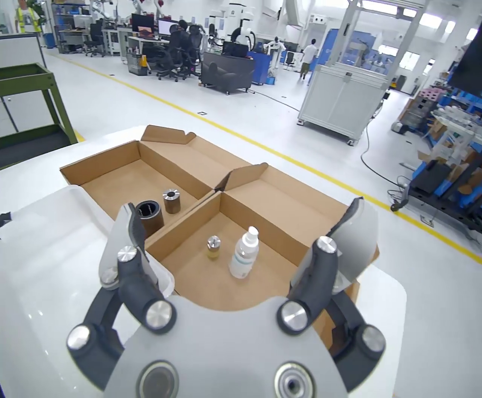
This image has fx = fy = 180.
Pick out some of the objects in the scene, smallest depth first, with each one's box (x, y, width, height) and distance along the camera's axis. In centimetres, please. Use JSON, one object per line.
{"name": "small metal cylinder", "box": [207, 236, 14, 23], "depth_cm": 34.8}
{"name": "small metal cylinder", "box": [136, 201, 29, 37], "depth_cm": 38.0}
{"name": "brown cardboard box", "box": [146, 192, 187, 155], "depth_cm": 38.2}
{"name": "small metal cylinder", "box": [163, 189, 18, 25], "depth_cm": 41.5}
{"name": "brown cardboard box", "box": [61, 126, 189, 99], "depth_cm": 53.1}
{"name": "white machine cabinet", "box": [298, 0, 128, 145], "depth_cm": 206.8}
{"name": "black office chair", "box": [156, 30, 30, 52], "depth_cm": 333.5}
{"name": "computer monitor", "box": [158, 19, 20, 17], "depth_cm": 341.2}
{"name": "computer monitor", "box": [131, 14, 23, 18], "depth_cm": 342.7}
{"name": "black office chair", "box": [183, 25, 20, 52], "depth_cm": 347.0}
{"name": "computer monitor", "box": [73, 15, 19, 14], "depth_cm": 377.7}
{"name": "black office chair", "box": [84, 23, 21, 34], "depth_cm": 414.5}
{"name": "black office chair", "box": [284, 51, 10, 19], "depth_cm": 490.4}

